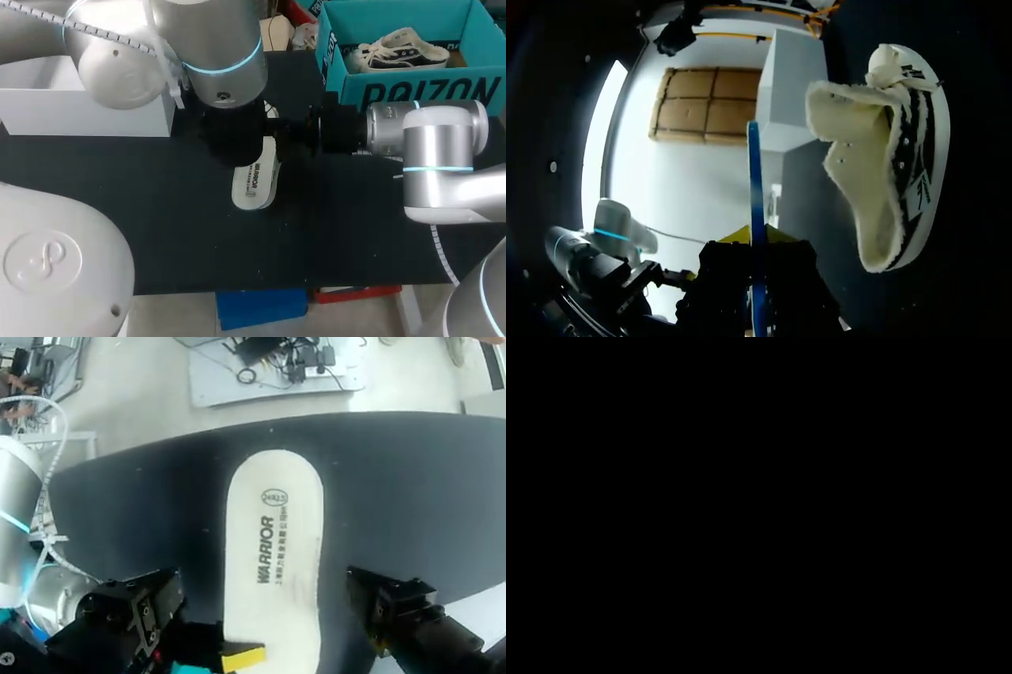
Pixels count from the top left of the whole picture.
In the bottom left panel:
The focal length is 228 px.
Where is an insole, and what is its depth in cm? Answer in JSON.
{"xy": [275, 549], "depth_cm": 15.4}
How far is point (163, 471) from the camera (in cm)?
33.6
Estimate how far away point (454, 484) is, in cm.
27.4
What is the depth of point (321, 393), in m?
0.93
